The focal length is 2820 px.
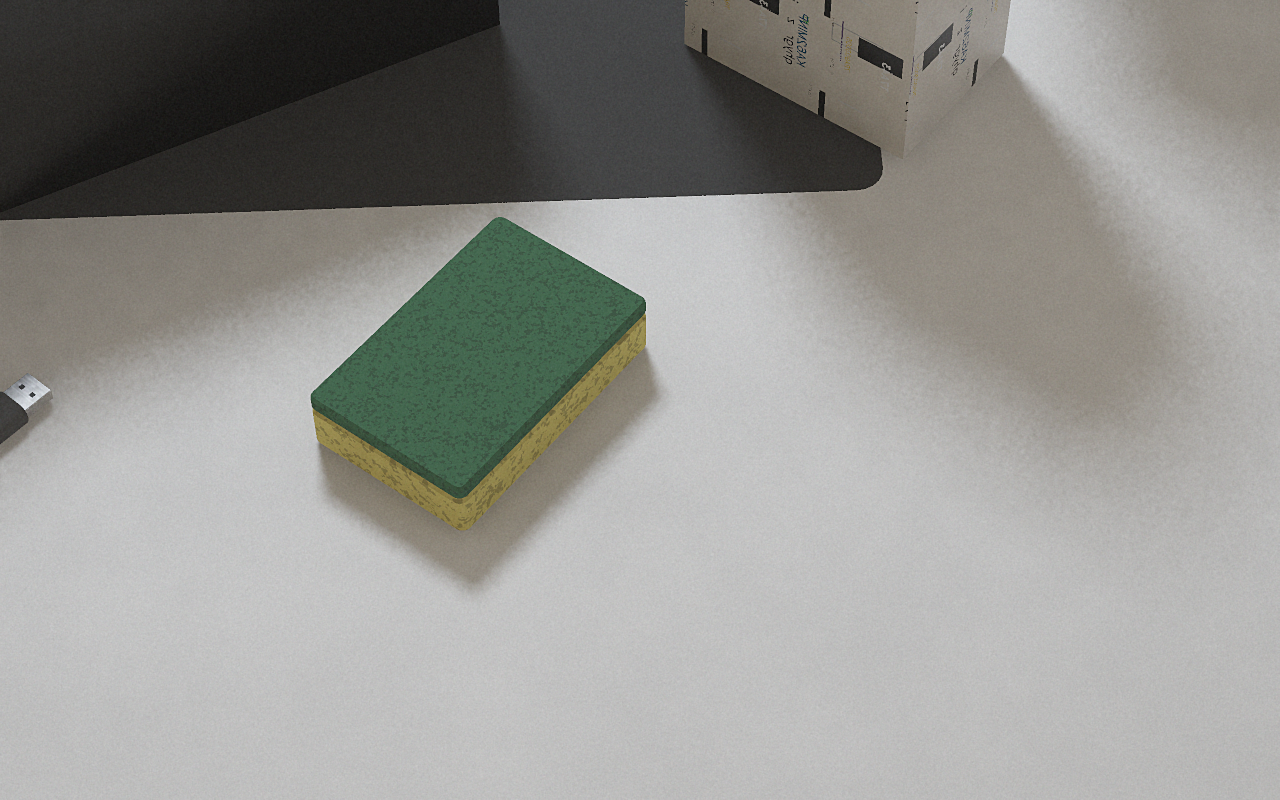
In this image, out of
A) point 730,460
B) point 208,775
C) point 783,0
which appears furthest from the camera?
point 783,0

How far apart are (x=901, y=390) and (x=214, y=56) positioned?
276 mm

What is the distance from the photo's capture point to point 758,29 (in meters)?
1.04

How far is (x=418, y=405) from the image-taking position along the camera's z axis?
93.5 cm

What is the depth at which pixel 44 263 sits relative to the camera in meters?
1.01

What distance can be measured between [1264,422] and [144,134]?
0.41 m

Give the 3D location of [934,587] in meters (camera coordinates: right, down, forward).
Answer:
(0.096, 0.061, 0.920)

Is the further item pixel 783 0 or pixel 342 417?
pixel 783 0

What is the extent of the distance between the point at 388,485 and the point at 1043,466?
0.22 m

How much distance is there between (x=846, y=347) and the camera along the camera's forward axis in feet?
3.22

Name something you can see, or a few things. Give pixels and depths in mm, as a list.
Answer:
- plug (21, 404): 960 mm

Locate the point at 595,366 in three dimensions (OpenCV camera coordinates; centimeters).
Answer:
(-1.5, -1.1, 95.5)

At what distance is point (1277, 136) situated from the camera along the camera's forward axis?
104.2 cm

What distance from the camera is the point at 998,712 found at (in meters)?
0.89

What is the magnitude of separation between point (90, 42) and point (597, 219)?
0.19 m

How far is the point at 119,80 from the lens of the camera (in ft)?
3.30

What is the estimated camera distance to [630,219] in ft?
3.34

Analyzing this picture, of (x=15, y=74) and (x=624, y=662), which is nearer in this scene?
(x=624, y=662)
